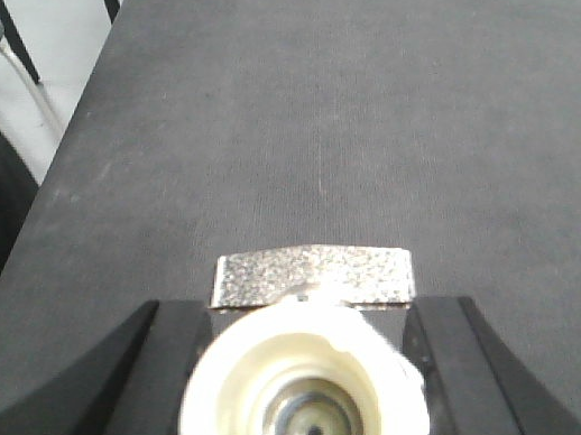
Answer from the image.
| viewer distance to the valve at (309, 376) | 10.3 cm |
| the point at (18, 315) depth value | 37.5 cm |
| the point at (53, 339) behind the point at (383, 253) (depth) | 24.2 cm |
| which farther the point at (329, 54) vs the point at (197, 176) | The point at (329, 54) |
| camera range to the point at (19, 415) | 7.8 cm |
